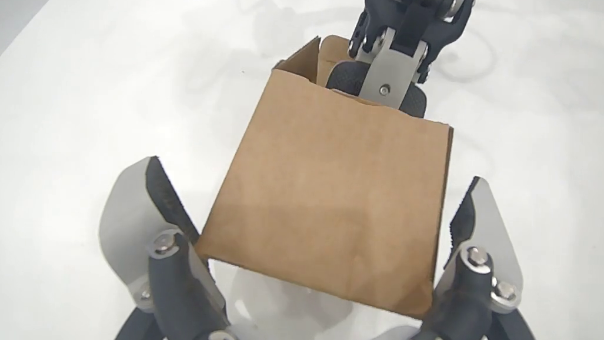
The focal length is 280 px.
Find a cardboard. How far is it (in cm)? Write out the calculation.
Position in the image: (331, 194)
Edge pixels: (242, 138), (443, 198)
Size in the image = √((443 - 242)² + (198 - 138)²) = 210 px
Real size ≈ 8.4 cm
Depth = focal length · real size / size in the image = 280 · 8.4 / 210 = 11.2 cm
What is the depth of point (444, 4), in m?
0.114
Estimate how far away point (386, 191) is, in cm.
10.9
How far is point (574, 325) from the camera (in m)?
0.173
